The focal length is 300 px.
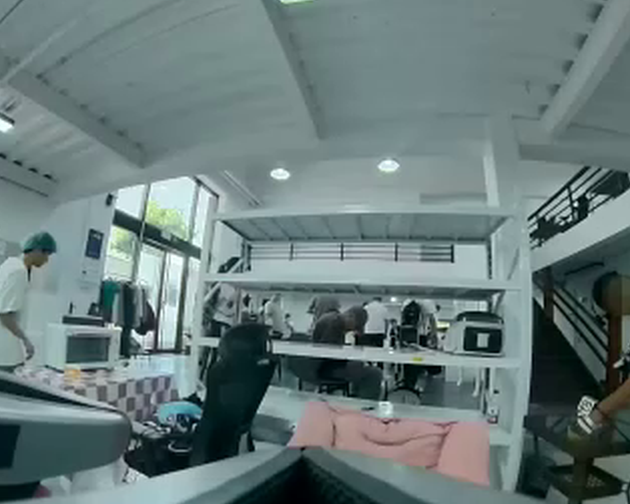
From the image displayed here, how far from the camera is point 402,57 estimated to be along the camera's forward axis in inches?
71.57

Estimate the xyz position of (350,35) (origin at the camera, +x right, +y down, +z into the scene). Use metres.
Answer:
(0.220, -1.329, 1.690)

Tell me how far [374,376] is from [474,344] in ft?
3.345

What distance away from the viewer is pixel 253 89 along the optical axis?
2.207m

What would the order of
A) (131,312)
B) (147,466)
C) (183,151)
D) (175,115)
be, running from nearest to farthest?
(147,466), (175,115), (183,151), (131,312)

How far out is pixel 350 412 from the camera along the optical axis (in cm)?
96.4

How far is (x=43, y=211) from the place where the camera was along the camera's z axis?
338.9 cm

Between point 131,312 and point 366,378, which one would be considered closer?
point 366,378

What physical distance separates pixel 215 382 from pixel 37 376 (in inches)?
42.82

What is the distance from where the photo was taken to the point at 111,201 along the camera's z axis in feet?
15.370

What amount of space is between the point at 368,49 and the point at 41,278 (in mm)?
4584

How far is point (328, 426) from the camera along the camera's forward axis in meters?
0.928

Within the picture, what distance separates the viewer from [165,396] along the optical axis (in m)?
1.651

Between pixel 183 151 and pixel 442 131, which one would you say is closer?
pixel 442 131

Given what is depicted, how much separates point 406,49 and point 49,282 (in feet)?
15.925

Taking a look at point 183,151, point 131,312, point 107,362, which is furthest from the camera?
point 131,312

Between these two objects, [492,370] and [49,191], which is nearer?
[492,370]

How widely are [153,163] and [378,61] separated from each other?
7.992 ft

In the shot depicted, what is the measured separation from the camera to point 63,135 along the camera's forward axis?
260.3cm

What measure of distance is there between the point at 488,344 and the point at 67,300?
5118mm

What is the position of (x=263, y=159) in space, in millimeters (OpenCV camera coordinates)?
(-461, -854, 2739)

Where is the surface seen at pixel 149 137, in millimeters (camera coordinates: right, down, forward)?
(-1646, -1198, 2782)

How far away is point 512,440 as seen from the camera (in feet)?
4.052
